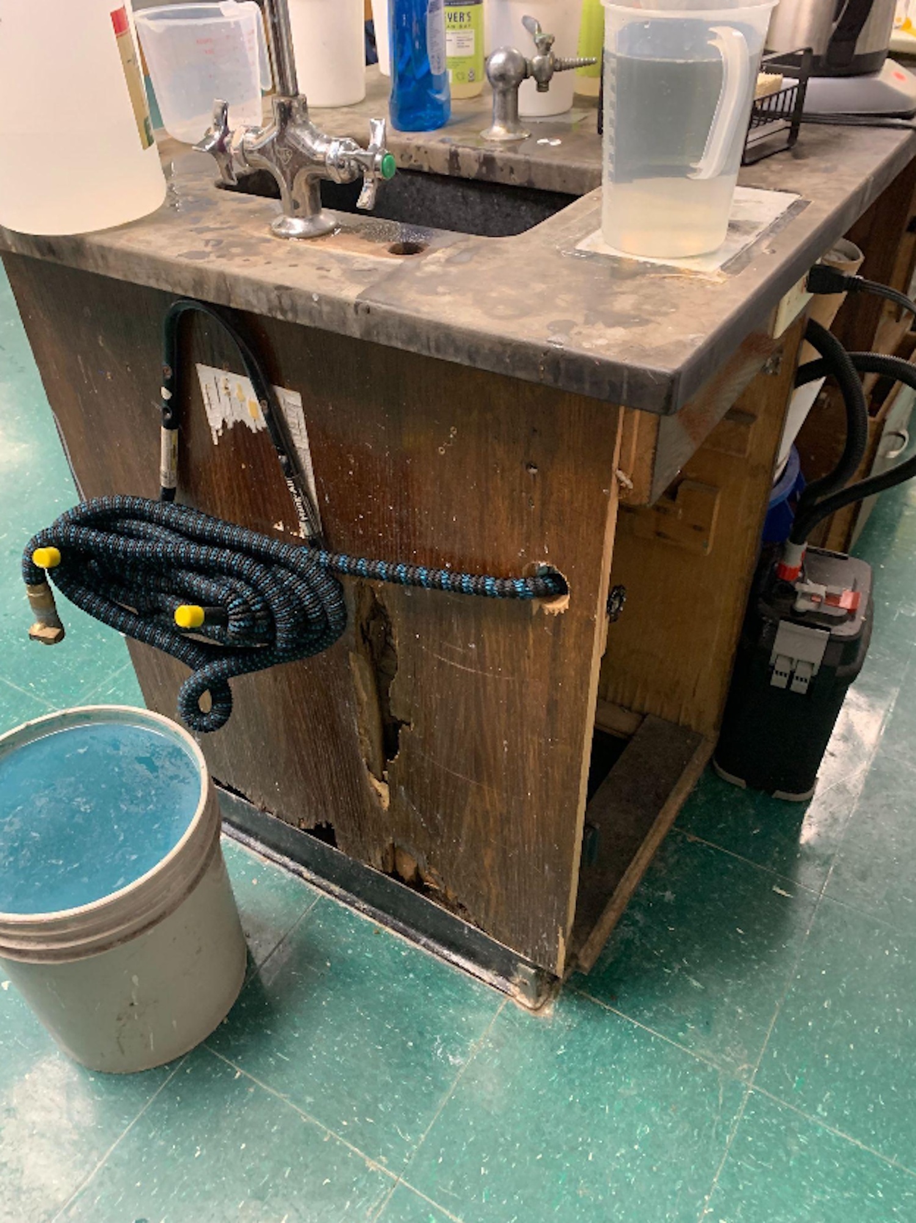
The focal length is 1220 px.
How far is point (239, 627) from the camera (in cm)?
125.5
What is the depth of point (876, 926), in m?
1.597
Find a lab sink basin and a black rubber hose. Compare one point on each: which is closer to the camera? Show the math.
Lab sink basin: pixel (436, 202), depth: about 149.9 cm
Black rubber hose: pixel (259, 393), depth: about 122.0 cm
Depths: 122.0 < 149.9
Closer to the camera: black rubber hose
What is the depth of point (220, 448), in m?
1.314
